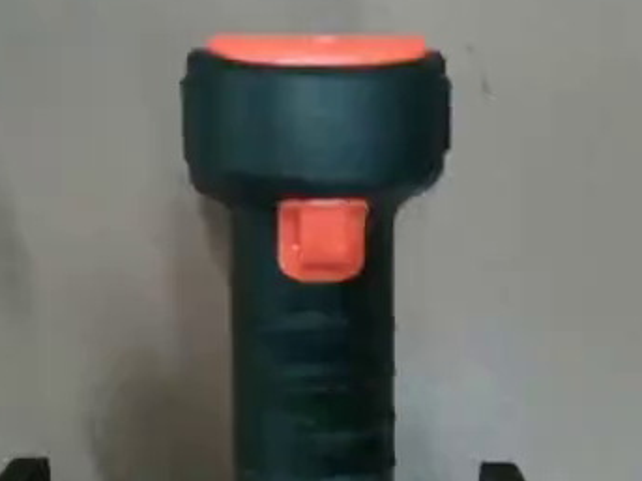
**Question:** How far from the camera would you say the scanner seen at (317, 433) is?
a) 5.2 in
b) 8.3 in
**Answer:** a)

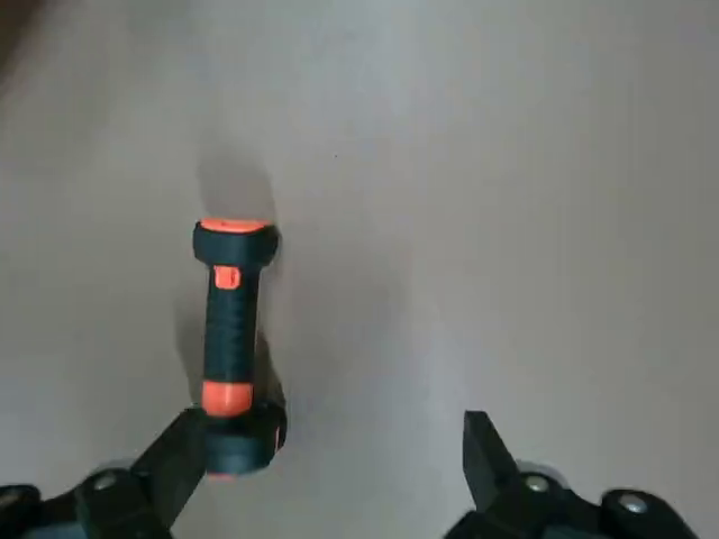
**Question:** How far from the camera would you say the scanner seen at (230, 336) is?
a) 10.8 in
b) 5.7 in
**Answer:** a)

